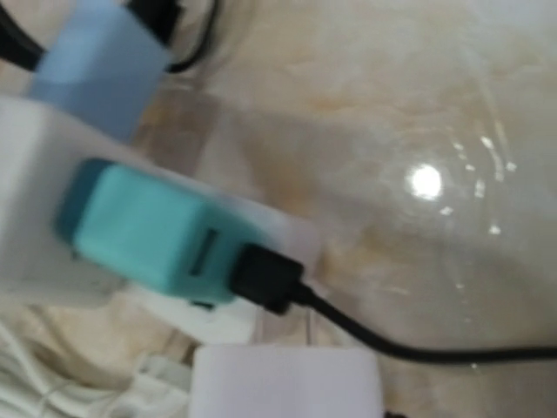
Q: How far is the point at (346, 245) from where the picture was taken?
[a] 54 cm
[b] 16 cm
[c] 8 cm
[d] 29 cm
A: b
Q: What's the distance from my viewpoint to the point at (246, 108)?
[a] 18 cm
[b] 4 cm
[c] 9 cm
A: a
Q: Give me the difference in range between the point at (394, 76) and the point at (160, 281), the first being farther.
[a] 12 cm
[b] 3 cm
[c] 1 cm
[d] 6 cm
A: d
